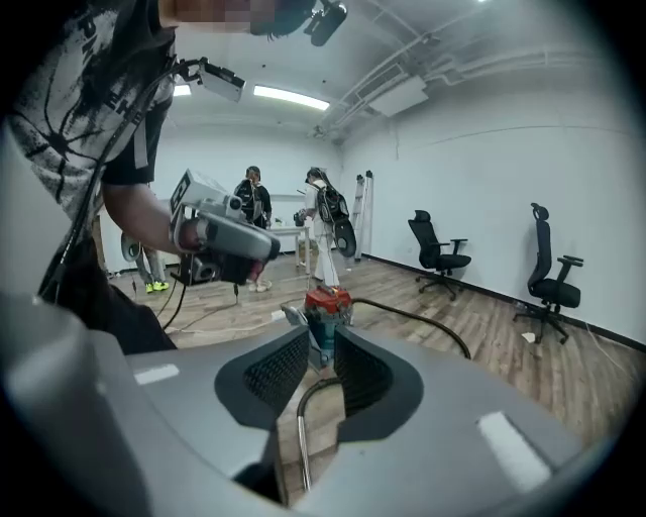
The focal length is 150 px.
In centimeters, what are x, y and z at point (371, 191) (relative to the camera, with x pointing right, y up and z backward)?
(101.3, 129.7, -298.3)

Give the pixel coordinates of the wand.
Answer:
(301, 444)

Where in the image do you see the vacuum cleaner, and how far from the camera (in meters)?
[325,307], 0.762 meters

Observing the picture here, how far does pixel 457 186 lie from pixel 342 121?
2.685 meters

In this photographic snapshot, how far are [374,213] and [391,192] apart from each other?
55.0cm

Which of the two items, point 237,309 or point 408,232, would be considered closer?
point 237,309

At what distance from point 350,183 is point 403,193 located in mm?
1485

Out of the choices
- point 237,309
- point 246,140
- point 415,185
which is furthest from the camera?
point 246,140

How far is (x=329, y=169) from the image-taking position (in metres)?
3.451

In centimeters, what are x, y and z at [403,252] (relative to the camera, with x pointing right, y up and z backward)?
(142.8, 0.6, -254.9)

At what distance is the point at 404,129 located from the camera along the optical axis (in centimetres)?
206.0

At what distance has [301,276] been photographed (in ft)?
6.986

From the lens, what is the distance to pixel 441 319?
1123 millimetres

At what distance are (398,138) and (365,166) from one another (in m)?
0.910

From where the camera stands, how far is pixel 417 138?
1.919 metres

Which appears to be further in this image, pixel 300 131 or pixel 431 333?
pixel 300 131

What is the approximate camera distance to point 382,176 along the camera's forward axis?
8.875ft

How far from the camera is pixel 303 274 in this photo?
2200mm

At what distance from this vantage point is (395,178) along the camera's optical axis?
246.0 cm
